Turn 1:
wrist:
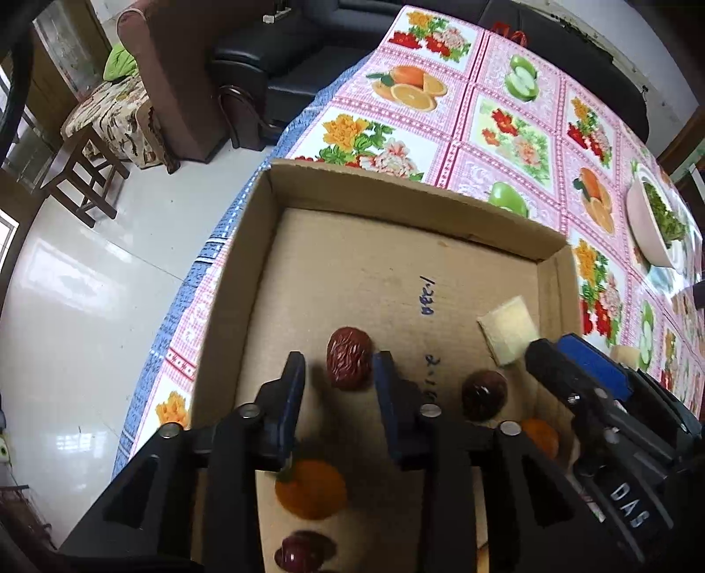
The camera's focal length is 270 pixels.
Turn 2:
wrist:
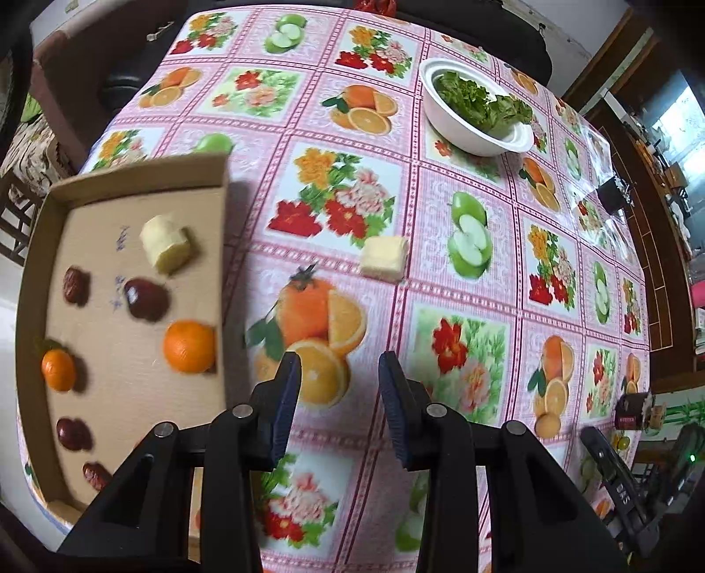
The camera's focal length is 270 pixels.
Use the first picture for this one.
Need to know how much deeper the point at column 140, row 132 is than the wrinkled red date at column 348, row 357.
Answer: by 0.769 metres
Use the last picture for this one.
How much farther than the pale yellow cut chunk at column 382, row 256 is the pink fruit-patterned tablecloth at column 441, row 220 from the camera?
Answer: Around 0.044 metres deeper.
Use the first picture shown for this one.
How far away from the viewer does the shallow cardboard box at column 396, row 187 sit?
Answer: Maybe 0.136 metres.
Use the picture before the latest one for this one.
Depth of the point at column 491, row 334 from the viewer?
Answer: 0.137 metres.
